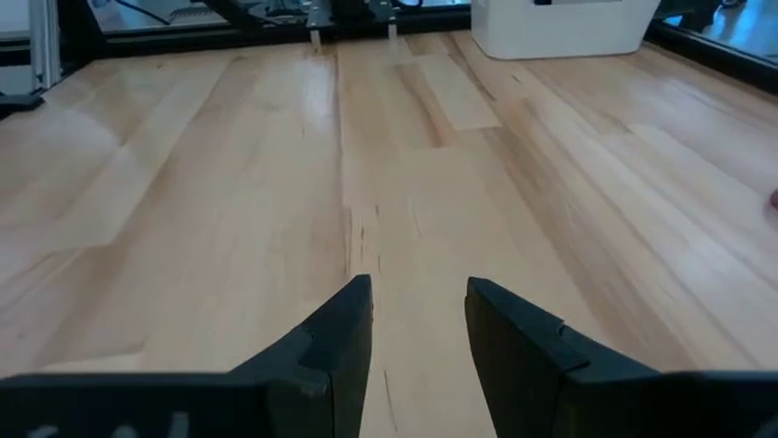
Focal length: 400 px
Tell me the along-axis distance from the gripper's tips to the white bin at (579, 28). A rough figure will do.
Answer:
It's 15 in.
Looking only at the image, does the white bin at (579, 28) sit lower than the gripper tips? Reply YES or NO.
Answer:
NO.
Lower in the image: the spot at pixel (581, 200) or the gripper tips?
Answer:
In the image, the gripper tips appear lower than the spot at pixel (581, 200).
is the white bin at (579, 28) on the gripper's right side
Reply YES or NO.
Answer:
YES
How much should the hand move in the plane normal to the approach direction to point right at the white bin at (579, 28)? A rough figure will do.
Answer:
It's 8 in right and 4 in up.
